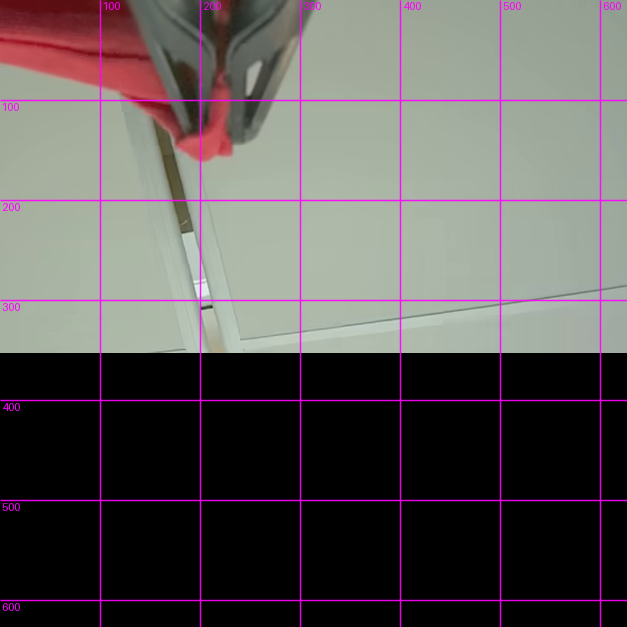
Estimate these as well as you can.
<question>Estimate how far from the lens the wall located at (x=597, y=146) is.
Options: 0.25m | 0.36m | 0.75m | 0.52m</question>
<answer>0.75m</answer>
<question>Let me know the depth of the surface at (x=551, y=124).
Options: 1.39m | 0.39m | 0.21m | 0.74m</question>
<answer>0.74m</answer>
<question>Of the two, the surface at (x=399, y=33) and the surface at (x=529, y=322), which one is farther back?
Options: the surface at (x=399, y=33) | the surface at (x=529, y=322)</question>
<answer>the surface at (x=529, y=322)</answer>
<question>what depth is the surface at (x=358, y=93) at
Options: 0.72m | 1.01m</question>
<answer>0.72m</answer>
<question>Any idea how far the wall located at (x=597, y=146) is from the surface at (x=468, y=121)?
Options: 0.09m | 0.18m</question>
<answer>0.18m</answer>
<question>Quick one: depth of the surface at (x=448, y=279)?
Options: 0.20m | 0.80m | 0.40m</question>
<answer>0.80m</answer>
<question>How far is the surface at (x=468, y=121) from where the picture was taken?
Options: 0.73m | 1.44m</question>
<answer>0.73m</answer>
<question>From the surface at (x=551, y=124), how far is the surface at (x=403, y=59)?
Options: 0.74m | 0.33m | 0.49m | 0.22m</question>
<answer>0.22m</answer>
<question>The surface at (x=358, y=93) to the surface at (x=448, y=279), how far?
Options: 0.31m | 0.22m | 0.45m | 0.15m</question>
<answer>0.31m</answer>
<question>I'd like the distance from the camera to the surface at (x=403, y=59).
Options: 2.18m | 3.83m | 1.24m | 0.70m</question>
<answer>0.70m</answer>
